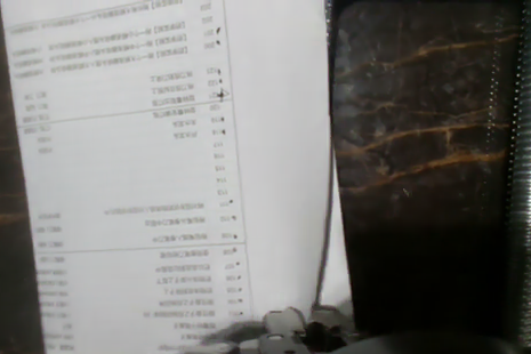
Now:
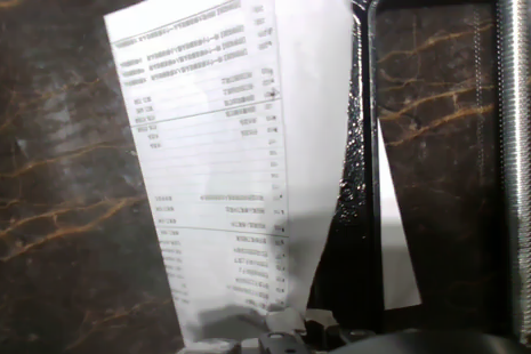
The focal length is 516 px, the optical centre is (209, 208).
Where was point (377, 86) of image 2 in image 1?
[336, 107]
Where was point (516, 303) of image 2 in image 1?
out of view
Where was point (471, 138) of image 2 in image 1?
[466, 197]
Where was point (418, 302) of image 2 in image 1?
out of view
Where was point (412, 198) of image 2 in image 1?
[371, 267]
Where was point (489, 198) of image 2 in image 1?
[483, 283]
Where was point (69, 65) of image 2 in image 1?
out of view
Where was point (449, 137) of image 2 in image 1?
[433, 190]
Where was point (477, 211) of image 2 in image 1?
[464, 300]
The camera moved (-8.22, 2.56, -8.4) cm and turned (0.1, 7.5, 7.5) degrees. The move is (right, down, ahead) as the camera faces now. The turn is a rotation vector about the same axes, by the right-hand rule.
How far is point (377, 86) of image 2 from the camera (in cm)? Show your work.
Same point in image 1: (336, 107)
Lens distortion: small
With the camera's turn undone = (336, 107) rotated by (-0.1, -7.5, -7.5) degrees = (253, 99)
Disparity in x = 253 - 377 = -124 px
Pixels from centre = 253 - 209 = 44 px
Depth = (focal length × move right - pixels from centre × move ahead) / disparity = (516 × (-8.22) - 44 × (-8.4)) / (-124) = (-4241.52 - (-369.6)) / (-124) = -3871.92 / (-124) = 31.2 cm
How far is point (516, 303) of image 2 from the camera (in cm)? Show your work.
Same point in image 1: out of view, so can't triangulate
Depth ≈ 32.0 cm
